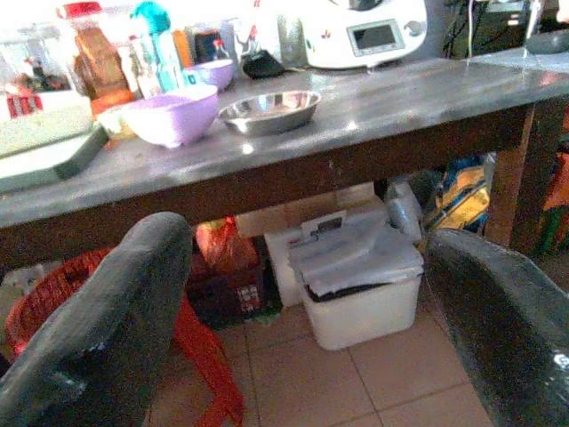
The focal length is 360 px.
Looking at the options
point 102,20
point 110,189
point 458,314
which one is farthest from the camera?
point 102,20

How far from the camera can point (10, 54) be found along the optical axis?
0.875 metres

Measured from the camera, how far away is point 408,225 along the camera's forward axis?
3.448 ft

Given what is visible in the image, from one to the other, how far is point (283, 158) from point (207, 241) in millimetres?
691

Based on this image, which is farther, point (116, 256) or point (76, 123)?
point (76, 123)

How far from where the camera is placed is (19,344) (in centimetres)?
60.6

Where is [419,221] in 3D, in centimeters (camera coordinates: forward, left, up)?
(107.0, -39.1, -2.7)

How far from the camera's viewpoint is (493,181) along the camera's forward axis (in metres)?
0.658

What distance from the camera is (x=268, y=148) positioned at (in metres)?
0.464

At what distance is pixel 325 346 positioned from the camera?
104.0 centimetres

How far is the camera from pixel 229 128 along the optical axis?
1.826 ft

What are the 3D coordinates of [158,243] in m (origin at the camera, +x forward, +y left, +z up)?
(0.080, 0.029, -0.007)

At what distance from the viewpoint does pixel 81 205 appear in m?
0.432

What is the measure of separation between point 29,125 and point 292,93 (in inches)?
16.73

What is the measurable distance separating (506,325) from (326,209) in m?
1.006

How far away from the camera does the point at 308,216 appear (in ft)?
3.497

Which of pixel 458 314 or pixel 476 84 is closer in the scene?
pixel 458 314

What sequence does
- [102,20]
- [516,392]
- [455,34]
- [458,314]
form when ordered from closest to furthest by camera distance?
[516,392]
[458,314]
[102,20]
[455,34]

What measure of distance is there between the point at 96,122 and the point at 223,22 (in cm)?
52.0

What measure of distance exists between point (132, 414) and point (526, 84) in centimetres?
63.5

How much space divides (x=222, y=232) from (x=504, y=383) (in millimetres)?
1043

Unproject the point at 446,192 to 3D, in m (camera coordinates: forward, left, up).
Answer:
(1.007, -0.446, 0.055)

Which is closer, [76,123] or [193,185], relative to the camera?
[193,185]
